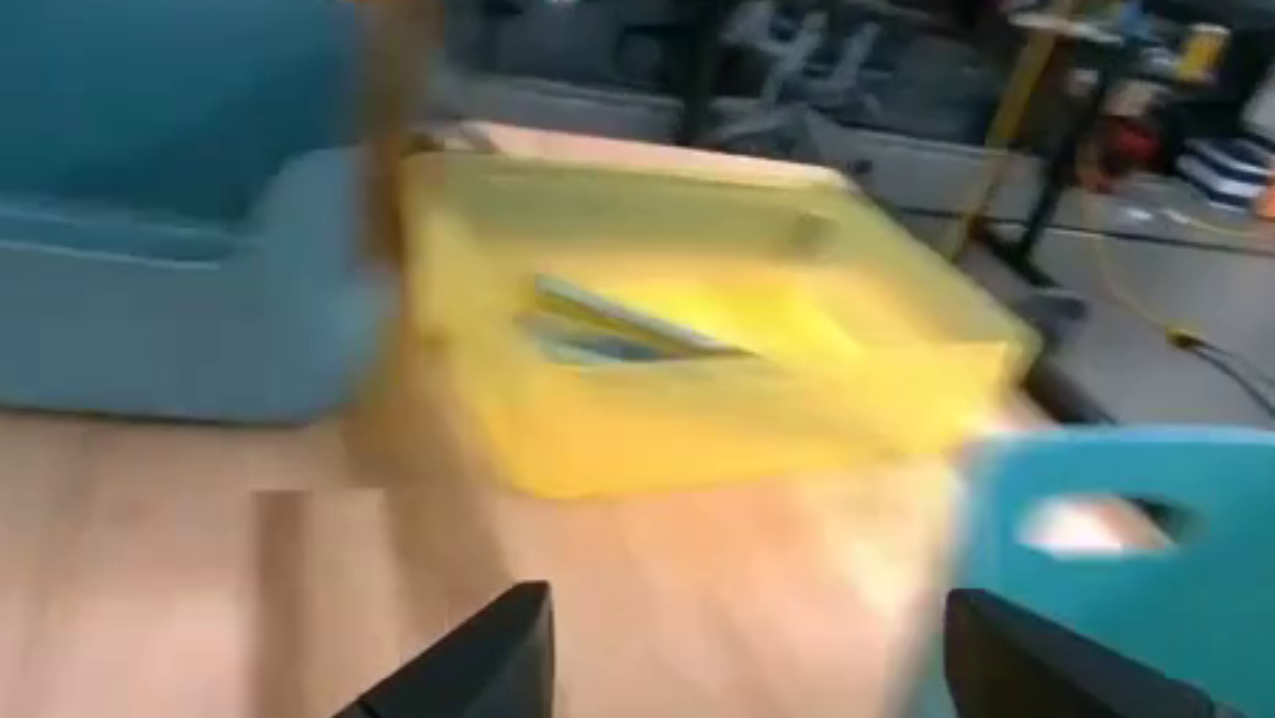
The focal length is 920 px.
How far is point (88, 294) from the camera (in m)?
0.279
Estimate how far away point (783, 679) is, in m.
0.316
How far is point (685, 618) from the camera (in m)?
0.327
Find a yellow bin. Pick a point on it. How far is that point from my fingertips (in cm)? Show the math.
Where the fingertips would meet: pixel (777, 618), depth: about 10.9 cm
Yellow bin: pixel (772, 266), depth: about 55.9 cm
Ahead = object depth - fingertip depth = 55.9 - 10.9 = 45.0 cm
Right of the fingertips: about 4.1 cm
Down from the fingertips: about -13.9 cm
Distance = sqrt(ahead^2 + right^2 + down^2) = sqrt(45.0^2 + 4.1^2 + (-13.9)^2) = 47.3 cm
